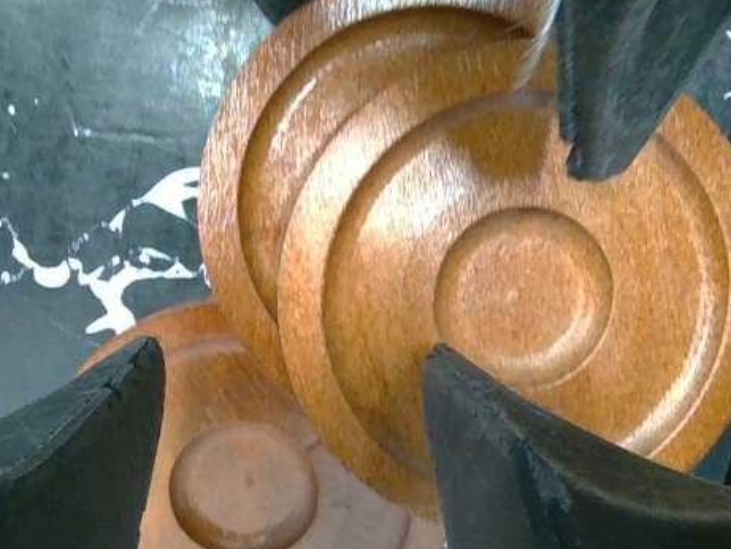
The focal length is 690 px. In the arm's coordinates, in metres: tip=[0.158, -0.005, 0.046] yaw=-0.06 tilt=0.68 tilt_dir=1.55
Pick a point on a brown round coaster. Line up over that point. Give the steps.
Brown round coaster: at (592, 284)
Going straight down, the gripper lands at: (290, 353)
Error right in the picture: about 0.067 m
Error up in the picture: about 0.014 m
Picture right, in the arm's axes = (cos(yaw), sin(yaw)) = (cos(-0.06), sin(-0.06)) = (0.998, -0.060)
Picture up, in the arm's axes = (-sin(yaw), cos(yaw)) = (0.060, 0.998)
Move = error right * picture right + error up * picture up = 0.067 * (0.998, -0.060) + 0.014 * (0.060, 0.998) = (0.068, 0.010) m
New position = tip + move = (0.158, -0.005) + (0.068, 0.010) = (0.226, 0.005) m
Distance to move = sqrt(0.068^2 + 0.010^2) = 0.069 m
Lined up already (within 0.02 m)? 0.069 >= 0.02, so no
